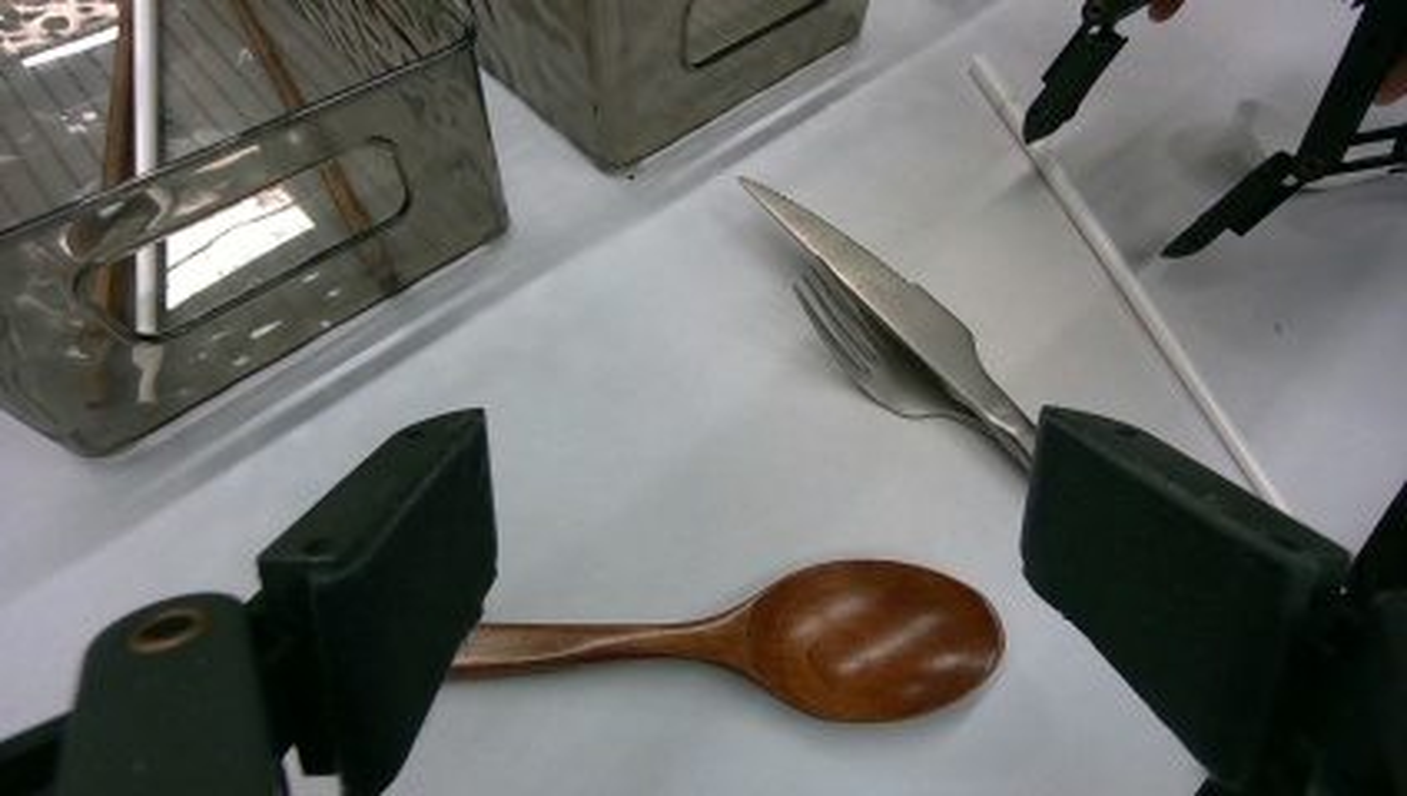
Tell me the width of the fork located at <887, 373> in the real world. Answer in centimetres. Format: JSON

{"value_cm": 2}

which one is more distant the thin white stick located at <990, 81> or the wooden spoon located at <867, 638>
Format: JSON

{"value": "thin white stick"}

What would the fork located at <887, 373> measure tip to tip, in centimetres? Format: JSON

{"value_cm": 6}

